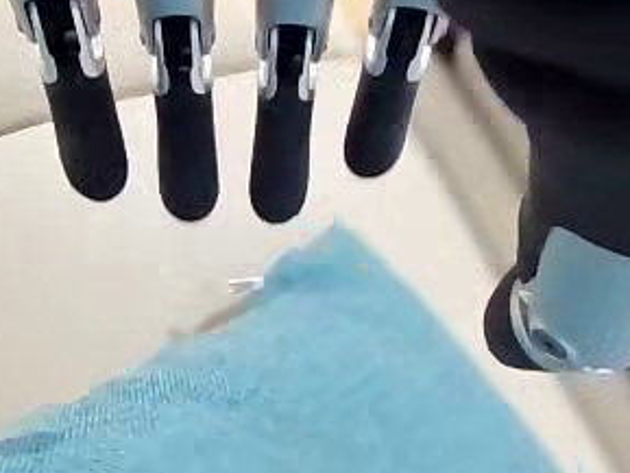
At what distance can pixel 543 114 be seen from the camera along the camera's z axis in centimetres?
7.1

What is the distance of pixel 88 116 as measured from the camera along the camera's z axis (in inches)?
5.64

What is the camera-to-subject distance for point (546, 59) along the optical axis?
6.4 cm

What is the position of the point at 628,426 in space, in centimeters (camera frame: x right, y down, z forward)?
(17.6, 10.6, 38.2)

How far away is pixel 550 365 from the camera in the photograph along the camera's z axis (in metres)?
0.12

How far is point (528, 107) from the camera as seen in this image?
7.1cm

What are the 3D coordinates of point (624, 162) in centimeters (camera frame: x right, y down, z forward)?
(3.4, -0.8, 7.1)

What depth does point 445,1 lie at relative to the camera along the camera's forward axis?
0.07 m

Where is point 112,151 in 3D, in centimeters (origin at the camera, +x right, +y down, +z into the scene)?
(-4.7, -2.0, 15.2)

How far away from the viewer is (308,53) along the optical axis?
14.7cm

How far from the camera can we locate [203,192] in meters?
0.17

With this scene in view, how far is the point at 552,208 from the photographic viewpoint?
0.09 m
